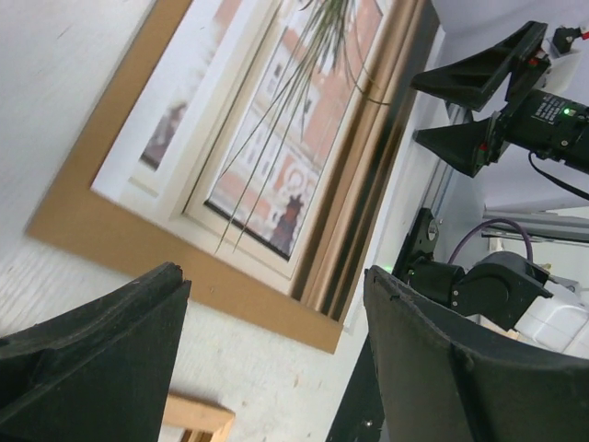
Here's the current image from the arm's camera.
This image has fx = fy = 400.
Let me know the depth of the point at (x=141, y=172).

approximately 21.9 centimeters

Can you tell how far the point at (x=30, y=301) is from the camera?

approximately 18.6 centimeters

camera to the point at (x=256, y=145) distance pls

approximately 28.6 centimeters

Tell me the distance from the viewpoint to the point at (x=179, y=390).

approximately 26.1 centimeters

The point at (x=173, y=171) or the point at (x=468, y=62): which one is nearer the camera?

the point at (x=173, y=171)

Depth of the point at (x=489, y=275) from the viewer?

approximately 43.4 centimeters

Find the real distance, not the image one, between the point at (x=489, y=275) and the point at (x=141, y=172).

approximately 37.6 centimeters

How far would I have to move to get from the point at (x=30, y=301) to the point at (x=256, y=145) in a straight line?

approximately 16.9 centimeters

